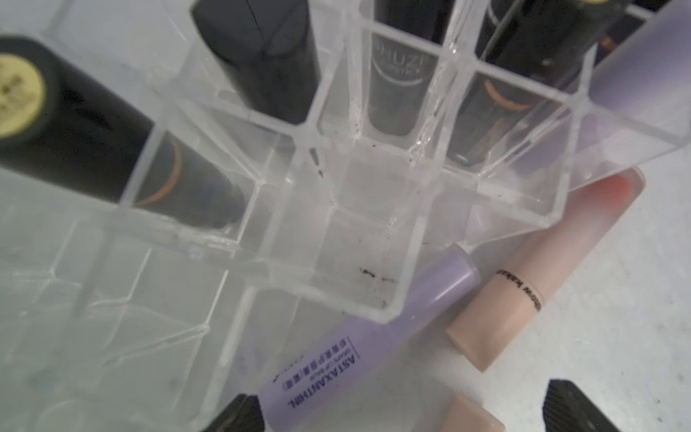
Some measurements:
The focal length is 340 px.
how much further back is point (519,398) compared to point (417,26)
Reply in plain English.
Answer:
My estimate is 4.0 centimetres.
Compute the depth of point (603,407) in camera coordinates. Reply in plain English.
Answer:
It's roughly 12.0 centimetres from the lens.
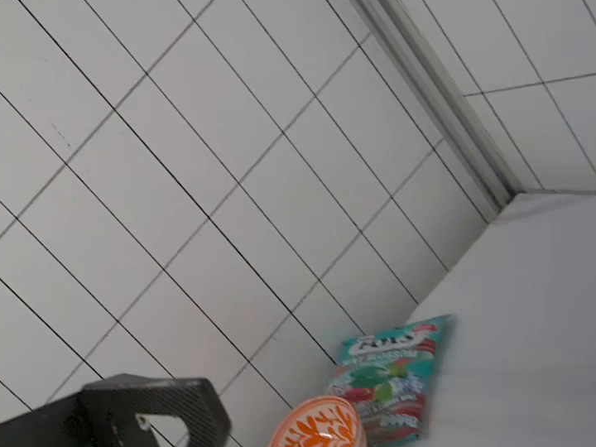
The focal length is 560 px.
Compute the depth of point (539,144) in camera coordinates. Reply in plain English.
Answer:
It's roughly 79.2 centimetres from the lens.
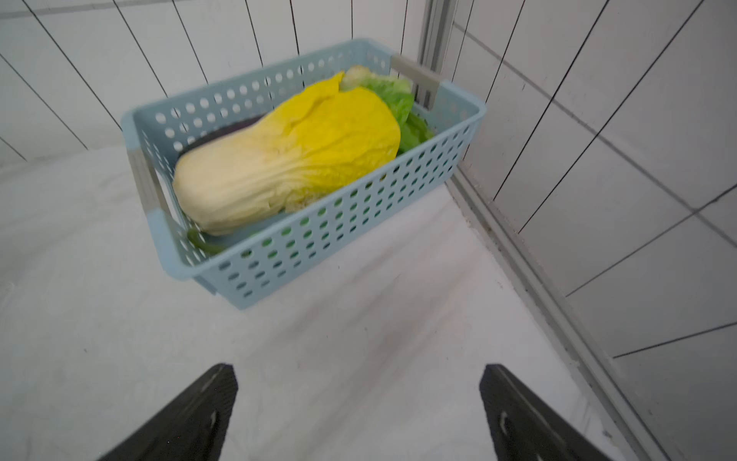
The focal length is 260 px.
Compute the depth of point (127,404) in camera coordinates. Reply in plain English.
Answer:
It's roughly 18.7 centimetres from the lens.
